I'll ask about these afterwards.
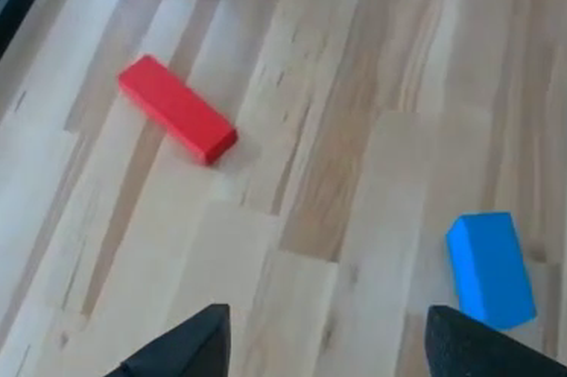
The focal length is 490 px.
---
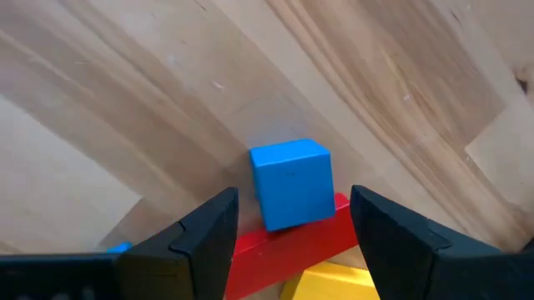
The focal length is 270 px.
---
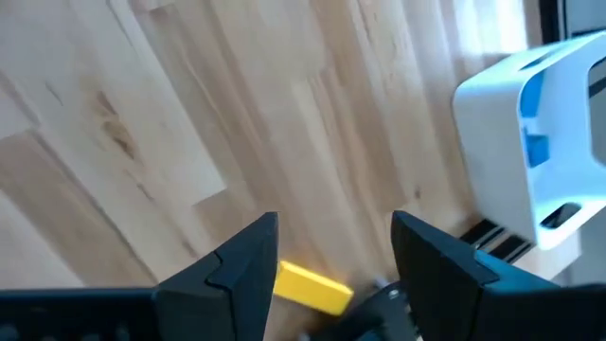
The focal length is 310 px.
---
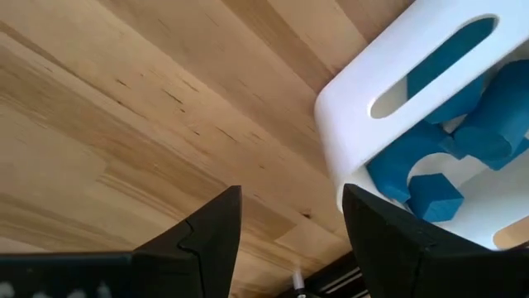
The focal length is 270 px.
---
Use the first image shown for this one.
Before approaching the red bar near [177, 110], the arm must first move 87 millimeters to the left and 28 millimeters up.
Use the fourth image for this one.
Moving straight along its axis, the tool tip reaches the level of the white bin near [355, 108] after 42 millimeters.
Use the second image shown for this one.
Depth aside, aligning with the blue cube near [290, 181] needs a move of 3 millimeters to the left and 6 millimeters up.
